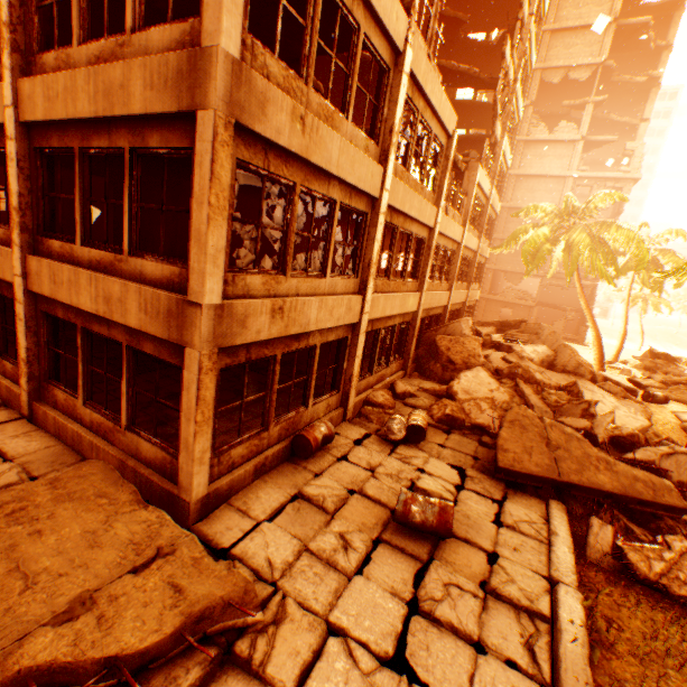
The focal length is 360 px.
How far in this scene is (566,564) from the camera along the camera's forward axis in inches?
228

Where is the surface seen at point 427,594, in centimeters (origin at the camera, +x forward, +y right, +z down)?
(490, 114, 341)

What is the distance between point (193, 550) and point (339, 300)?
5.30 meters

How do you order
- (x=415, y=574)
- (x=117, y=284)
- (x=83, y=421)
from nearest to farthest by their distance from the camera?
1. (x=415, y=574)
2. (x=117, y=284)
3. (x=83, y=421)

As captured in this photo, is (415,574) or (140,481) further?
(140,481)

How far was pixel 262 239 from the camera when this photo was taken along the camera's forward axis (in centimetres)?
1635

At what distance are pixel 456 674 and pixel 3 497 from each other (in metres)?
6.14

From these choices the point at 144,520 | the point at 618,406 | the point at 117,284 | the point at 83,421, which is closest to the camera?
the point at 144,520

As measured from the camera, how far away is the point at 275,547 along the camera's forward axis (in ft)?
17.5

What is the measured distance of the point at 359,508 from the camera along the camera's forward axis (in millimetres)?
6450

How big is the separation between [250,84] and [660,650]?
9.28 metres

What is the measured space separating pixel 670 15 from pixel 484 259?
3216cm

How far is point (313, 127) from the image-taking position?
230 inches

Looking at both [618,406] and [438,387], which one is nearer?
[438,387]

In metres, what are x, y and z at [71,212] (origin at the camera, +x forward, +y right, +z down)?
(15.83, -12.06, -5.81)

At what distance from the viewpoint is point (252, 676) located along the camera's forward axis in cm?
383

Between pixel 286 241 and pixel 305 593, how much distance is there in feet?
17.4

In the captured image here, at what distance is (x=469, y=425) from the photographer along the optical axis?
1052 centimetres

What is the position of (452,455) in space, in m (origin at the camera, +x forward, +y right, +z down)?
(9.16, 2.77, 2.85)

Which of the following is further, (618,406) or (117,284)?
(618,406)

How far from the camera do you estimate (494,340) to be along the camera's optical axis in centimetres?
1569

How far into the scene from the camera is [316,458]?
25.5ft

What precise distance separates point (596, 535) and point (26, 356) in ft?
38.0
